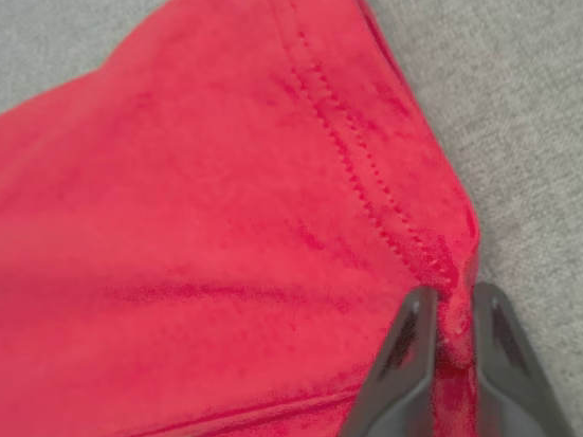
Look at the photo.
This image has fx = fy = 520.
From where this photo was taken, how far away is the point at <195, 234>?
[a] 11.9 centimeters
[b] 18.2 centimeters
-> a
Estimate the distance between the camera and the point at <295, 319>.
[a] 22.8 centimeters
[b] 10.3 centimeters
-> b
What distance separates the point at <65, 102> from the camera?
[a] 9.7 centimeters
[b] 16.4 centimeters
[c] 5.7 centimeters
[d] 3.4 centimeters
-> b
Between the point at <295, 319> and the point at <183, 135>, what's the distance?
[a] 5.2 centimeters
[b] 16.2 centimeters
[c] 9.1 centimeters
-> a
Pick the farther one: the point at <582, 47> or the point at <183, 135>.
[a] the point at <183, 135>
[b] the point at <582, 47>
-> a
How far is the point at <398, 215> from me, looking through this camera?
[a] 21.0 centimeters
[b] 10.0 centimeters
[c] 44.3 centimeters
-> b
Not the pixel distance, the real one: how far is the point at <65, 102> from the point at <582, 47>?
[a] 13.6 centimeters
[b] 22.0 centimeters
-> a
